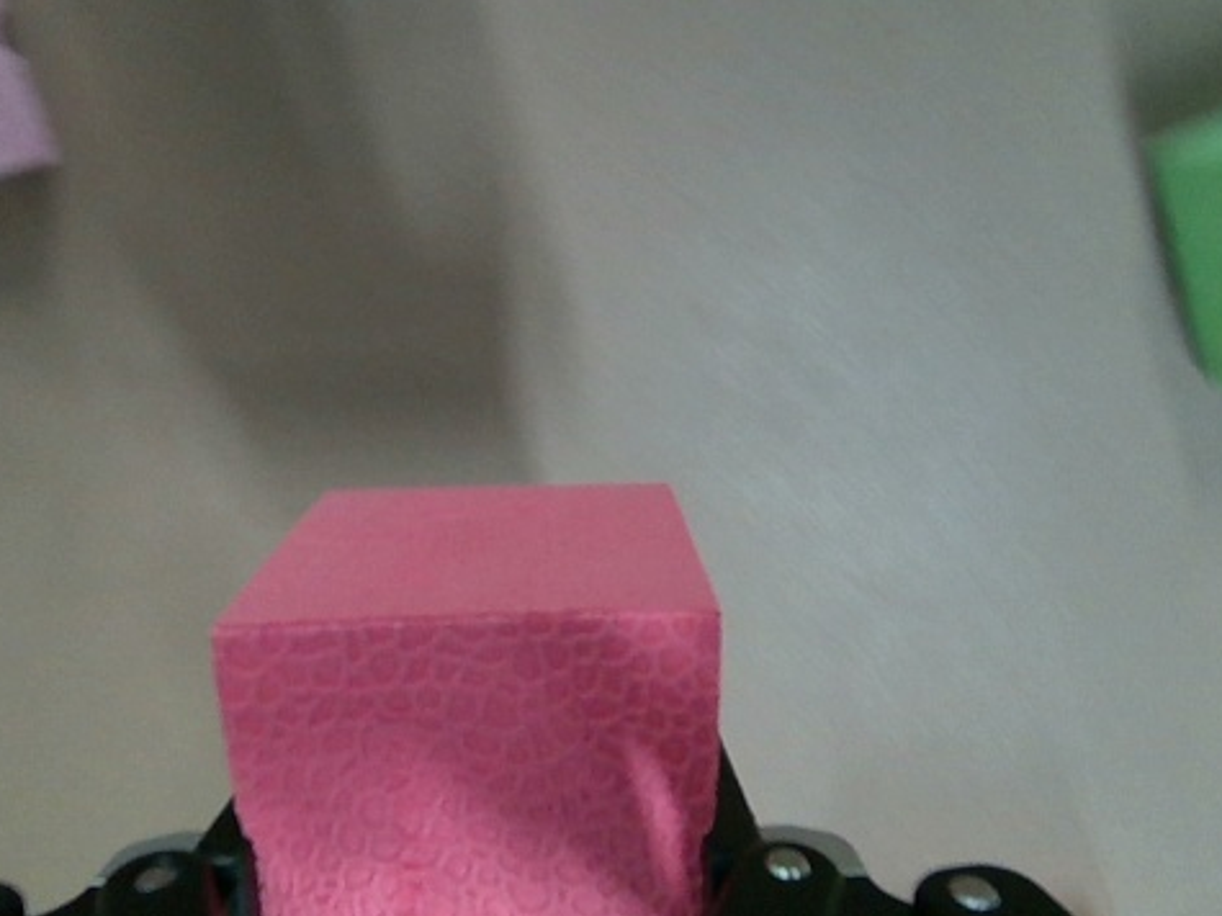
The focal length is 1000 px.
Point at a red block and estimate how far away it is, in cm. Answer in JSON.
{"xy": [469, 675], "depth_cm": 11.7}
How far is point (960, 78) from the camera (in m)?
0.22
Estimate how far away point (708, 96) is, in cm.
22.3
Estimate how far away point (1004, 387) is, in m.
0.25
